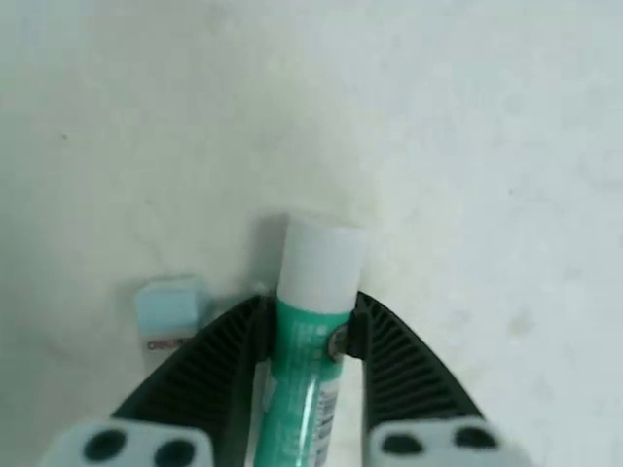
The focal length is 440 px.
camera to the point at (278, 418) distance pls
It's about 4.8 in away.
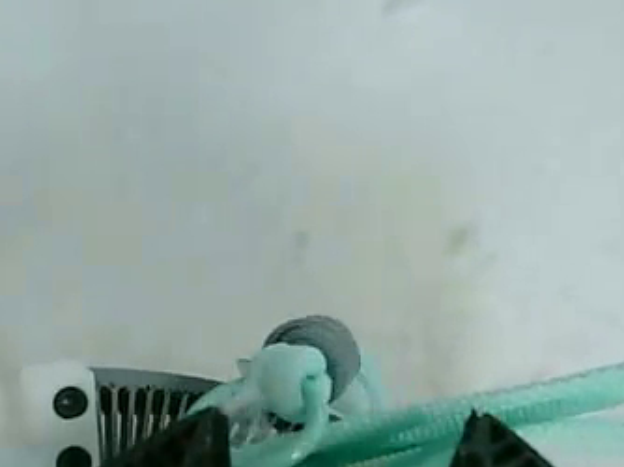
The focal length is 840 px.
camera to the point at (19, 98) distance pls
It's about 15.9 in away.
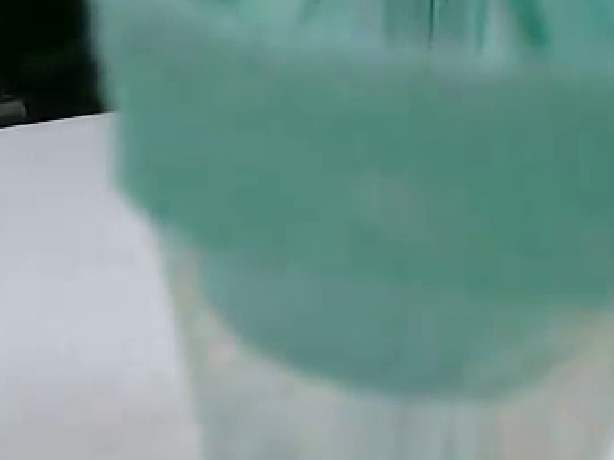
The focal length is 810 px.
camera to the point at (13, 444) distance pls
It's about 11.2 in away.
